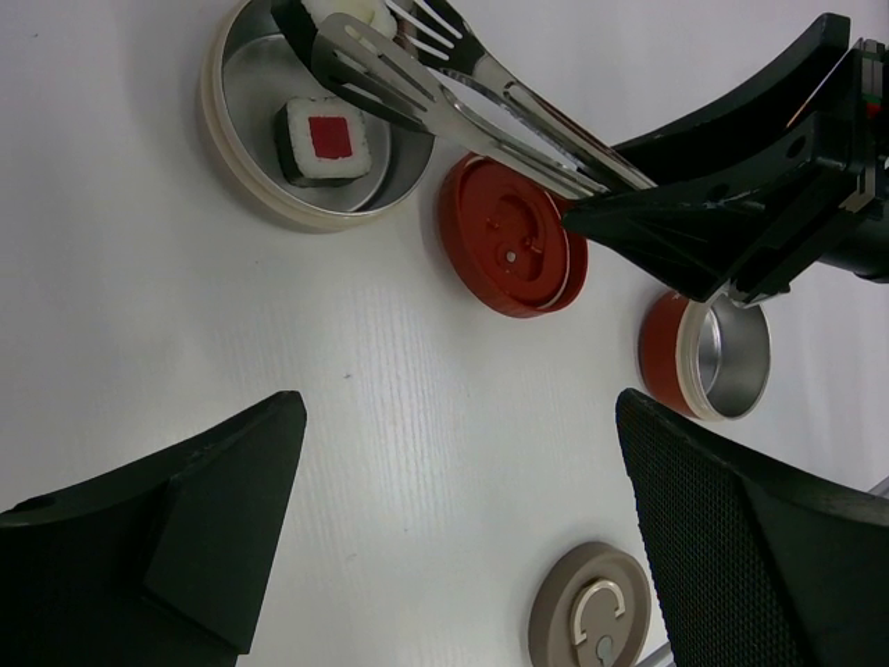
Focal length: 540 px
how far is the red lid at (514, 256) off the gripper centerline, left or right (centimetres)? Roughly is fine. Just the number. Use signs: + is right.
4
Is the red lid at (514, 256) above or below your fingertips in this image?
above
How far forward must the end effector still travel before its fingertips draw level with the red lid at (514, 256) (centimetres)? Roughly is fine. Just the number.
18
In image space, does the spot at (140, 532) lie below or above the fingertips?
below
